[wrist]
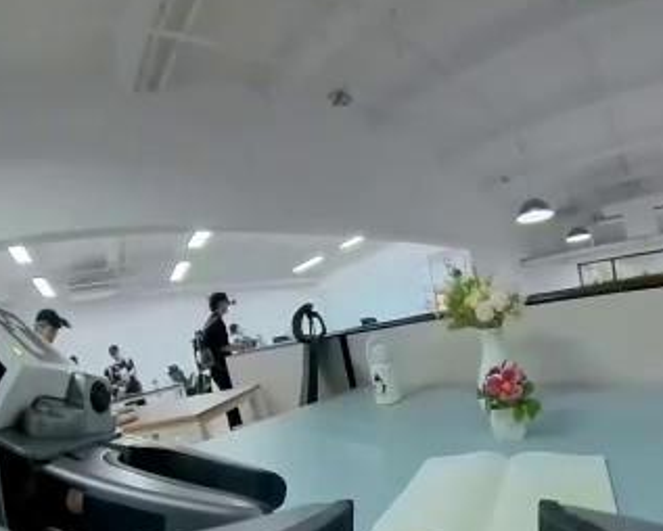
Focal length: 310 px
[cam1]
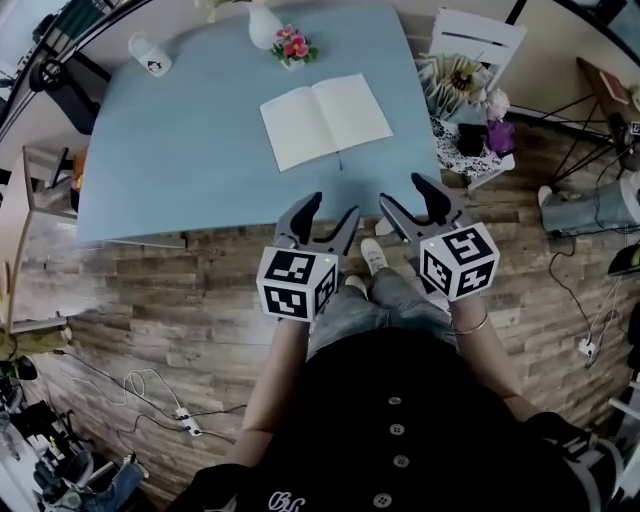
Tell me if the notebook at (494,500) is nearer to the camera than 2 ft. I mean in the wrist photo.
Yes

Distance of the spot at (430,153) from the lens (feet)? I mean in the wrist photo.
14.2 ft

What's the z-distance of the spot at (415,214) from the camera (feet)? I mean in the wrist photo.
13.3 ft

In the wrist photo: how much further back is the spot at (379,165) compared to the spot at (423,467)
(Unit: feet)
11.2 ft

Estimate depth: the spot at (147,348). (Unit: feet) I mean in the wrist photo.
16.9 ft

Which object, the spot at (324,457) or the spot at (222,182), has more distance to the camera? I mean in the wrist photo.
The spot at (222,182)

